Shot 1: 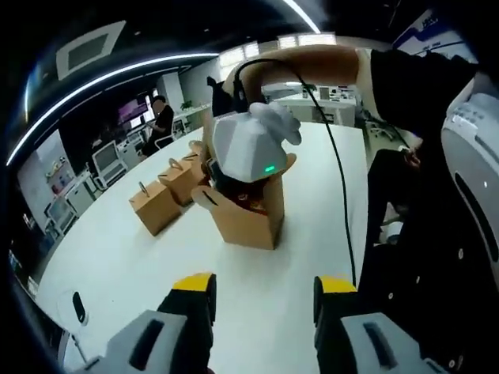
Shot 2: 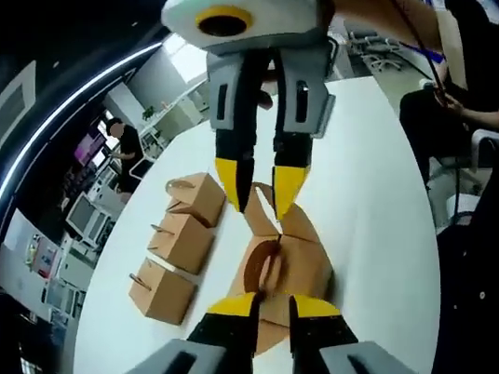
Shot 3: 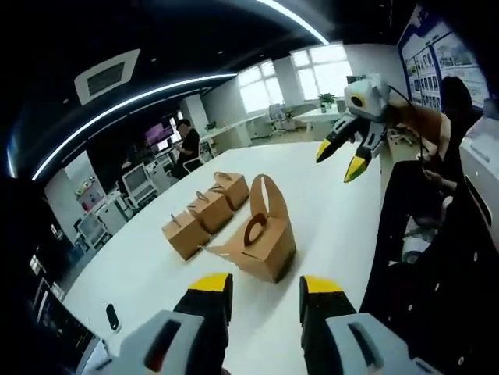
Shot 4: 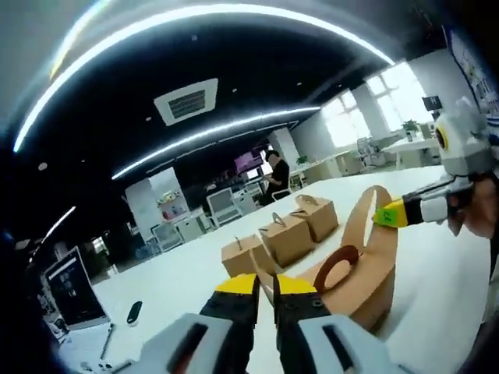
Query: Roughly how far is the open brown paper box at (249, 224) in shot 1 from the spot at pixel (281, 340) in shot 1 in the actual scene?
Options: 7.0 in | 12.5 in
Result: 7.0 in
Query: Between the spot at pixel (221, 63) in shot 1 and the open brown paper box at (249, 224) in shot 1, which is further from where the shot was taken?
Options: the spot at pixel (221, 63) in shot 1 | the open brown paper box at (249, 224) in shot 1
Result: the spot at pixel (221, 63) in shot 1
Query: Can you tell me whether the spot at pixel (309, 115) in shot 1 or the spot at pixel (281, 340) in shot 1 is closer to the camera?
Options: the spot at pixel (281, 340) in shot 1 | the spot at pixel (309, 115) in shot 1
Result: the spot at pixel (281, 340) in shot 1
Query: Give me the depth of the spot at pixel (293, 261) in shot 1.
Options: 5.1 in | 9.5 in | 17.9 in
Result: 9.5 in
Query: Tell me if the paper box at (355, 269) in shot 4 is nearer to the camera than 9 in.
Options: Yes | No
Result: Yes
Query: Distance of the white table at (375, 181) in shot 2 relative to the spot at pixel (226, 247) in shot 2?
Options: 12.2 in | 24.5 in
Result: 12.2 in
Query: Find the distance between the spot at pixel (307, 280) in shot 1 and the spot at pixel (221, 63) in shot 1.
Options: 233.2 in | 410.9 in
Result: 233.2 in
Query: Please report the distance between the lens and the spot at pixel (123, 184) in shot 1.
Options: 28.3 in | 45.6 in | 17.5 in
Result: 28.3 in
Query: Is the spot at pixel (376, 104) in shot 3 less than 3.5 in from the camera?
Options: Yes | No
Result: No
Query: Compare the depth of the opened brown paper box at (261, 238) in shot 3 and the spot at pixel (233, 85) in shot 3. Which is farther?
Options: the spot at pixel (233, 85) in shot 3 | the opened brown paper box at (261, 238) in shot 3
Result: the spot at pixel (233, 85) in shot 3
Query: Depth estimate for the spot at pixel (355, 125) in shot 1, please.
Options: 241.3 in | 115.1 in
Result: 115.1 in
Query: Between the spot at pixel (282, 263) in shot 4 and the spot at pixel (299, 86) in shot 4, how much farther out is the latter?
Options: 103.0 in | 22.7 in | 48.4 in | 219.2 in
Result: 103.0 in
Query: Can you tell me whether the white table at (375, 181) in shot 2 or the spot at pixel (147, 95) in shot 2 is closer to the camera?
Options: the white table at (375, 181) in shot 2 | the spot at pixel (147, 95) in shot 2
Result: the white table at (375, 181) in shot 2
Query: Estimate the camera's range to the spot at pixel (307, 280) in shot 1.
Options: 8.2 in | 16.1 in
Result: 8.2 in
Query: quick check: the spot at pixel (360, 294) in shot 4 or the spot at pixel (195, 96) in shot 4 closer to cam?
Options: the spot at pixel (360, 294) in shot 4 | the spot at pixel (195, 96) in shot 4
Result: the spot at pixel (360, 294) in shot 4
